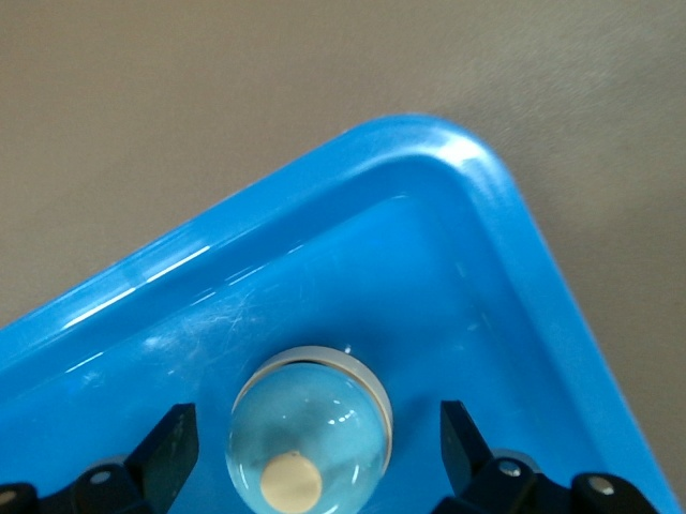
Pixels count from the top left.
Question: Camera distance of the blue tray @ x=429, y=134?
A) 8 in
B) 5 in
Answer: B) 5 in

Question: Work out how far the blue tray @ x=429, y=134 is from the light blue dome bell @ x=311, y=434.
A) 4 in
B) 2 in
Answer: A) 4 in

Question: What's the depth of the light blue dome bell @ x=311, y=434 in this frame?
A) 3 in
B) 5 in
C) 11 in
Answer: B) 5 in

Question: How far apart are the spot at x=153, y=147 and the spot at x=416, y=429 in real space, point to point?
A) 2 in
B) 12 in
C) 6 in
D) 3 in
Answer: C) 6 in

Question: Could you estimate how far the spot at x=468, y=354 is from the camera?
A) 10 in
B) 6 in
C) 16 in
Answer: B) 6 in

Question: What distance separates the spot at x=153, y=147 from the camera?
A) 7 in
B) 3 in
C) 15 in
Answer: A) 7 in

